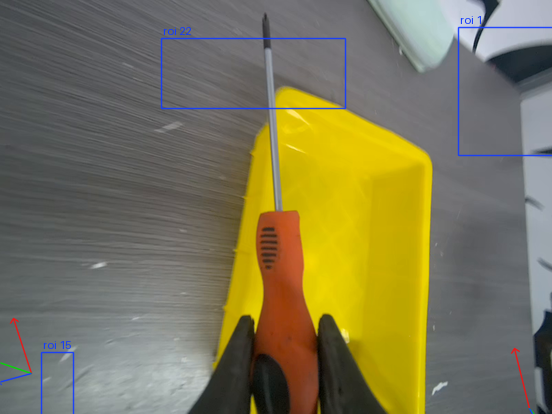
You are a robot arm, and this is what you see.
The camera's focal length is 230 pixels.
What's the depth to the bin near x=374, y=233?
The camera is 28.0 cm from the bin near x=374, y=233.
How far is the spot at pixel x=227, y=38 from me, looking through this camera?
It's roughly 24.1 cm from the lens.
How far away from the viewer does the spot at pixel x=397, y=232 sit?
The depth is 25.0 cm.
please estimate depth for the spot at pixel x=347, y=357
The spot at pixel x=347, y=357 sits about 6.3 cm away.
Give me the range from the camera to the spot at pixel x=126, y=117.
It's about 19.7 cm away.
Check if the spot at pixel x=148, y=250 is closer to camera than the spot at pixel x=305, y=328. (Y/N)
N.
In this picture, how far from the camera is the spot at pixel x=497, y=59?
I'd estimate 50.0 cm.
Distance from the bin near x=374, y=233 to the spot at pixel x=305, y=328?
About 23.3 cm, straight-line.
